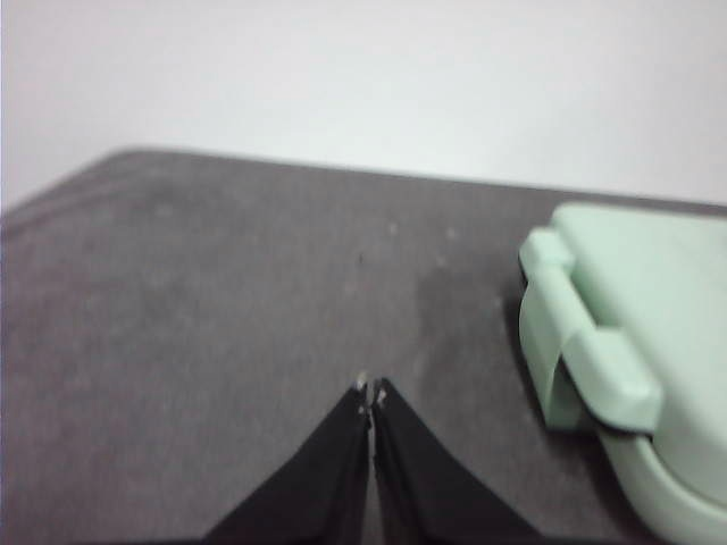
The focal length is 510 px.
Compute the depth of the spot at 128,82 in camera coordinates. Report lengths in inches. 26.2
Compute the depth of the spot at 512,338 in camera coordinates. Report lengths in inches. 15.0
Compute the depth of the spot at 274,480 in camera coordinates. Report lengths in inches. 3.1
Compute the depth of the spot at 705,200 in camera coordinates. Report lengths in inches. 28.0
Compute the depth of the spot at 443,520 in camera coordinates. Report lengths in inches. 2.7
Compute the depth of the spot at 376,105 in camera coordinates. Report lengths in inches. 26.3
